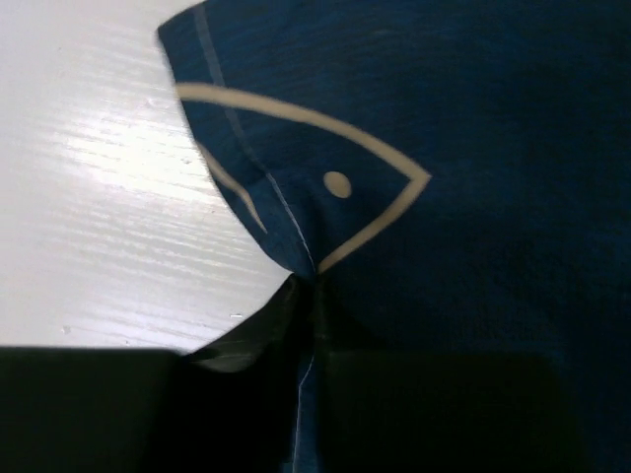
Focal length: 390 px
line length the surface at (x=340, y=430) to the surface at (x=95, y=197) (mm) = 152
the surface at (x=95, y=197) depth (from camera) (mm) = 149
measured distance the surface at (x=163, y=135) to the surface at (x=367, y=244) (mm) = 86
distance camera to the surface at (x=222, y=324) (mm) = 157
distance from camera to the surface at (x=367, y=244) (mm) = 143
